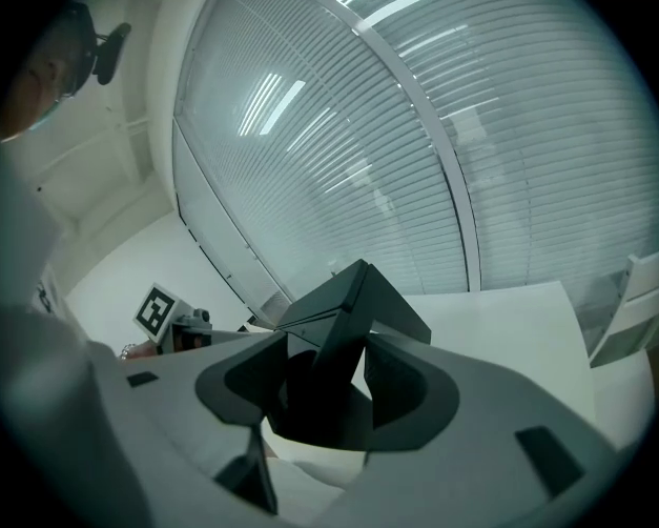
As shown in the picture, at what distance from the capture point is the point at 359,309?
0.092 meters

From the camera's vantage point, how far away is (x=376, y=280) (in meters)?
0.102

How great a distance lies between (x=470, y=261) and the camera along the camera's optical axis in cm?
33.0

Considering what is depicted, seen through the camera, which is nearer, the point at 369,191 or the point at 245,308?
the point at 369,191

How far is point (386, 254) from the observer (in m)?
0.515

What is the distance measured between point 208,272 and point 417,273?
3.041m

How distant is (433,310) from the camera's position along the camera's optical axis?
0.409m

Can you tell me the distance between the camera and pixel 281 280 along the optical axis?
1072mm

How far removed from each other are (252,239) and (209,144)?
2.015 feet

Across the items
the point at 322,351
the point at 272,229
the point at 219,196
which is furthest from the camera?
the point at 219,196

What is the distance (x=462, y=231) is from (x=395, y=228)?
0.607 ft

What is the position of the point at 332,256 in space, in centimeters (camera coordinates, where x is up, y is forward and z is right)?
(3.3, 65.7, 1.3)

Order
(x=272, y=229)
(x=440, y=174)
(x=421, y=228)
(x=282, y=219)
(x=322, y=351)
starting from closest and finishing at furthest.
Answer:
(x=322, y=351), (x=440, y=174), (x=421, y=228), (x=282, y=219), (x=272, y=229)

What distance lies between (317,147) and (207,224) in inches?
57.08

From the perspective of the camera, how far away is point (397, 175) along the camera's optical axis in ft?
1.150

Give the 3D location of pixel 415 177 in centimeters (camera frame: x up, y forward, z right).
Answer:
(21.2, 33.0, 21.1)

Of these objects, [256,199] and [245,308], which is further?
[245,308]

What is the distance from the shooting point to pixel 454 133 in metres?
0.217

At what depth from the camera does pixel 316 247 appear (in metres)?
0.679

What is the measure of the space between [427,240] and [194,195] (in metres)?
1.714

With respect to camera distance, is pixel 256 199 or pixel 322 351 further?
pixel 256 199

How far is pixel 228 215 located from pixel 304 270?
63.7 centimetres

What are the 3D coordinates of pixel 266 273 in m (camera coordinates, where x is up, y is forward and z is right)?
(-0.074, 1.111, -0.459)
